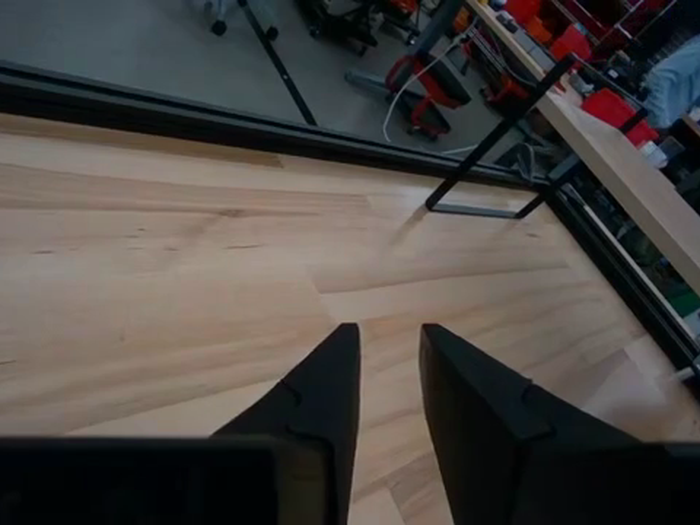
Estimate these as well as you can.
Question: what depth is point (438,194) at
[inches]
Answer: 18.2 in

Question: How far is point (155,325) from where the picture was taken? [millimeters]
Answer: 229 mm

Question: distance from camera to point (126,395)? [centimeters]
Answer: 20.1 cm

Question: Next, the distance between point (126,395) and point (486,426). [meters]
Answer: 0.181 m

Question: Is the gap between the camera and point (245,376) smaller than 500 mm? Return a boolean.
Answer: true

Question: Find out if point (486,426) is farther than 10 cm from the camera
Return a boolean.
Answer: false

